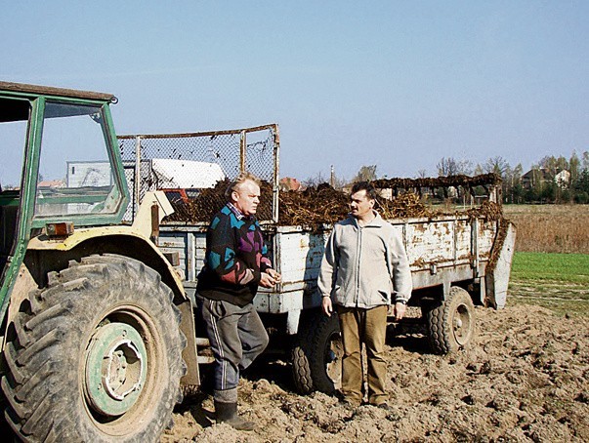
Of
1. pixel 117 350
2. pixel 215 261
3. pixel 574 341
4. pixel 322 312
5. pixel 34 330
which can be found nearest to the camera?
pixel 34 330

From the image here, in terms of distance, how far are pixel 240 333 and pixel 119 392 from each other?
127 cm

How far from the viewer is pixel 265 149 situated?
21.2ft

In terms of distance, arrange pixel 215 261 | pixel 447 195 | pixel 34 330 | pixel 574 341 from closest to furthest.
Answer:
1. pixel 34 330
2. pixel 215 261
3. pixel 574 341
4. pixel 447 195

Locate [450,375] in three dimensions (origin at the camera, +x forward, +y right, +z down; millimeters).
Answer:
(7070, 1614, 1589)

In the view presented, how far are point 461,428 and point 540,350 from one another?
3.14 m

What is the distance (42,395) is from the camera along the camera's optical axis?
3.42 metres

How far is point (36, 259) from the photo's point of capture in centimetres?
397

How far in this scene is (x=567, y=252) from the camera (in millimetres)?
25562

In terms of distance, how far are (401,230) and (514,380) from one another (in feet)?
6.03

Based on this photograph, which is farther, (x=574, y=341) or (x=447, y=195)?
(x=447, y=195)

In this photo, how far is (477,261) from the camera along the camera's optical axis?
8766 millimetres

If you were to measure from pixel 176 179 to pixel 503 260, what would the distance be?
15.3ft

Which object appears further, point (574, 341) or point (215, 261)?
point (574, 341)

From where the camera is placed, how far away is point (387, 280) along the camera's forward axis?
5793 millimetres

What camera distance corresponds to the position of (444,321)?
7906mm

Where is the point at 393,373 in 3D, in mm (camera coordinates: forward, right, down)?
(7086, 1021, 1572)

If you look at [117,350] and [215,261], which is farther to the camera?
[215,261]

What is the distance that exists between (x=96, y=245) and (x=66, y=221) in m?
0.31

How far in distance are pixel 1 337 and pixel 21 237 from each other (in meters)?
0.55

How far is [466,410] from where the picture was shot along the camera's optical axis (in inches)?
218

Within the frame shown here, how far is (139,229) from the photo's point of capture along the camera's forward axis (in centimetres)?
473

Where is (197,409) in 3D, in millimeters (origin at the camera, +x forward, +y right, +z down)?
(5531, -781, 1519)
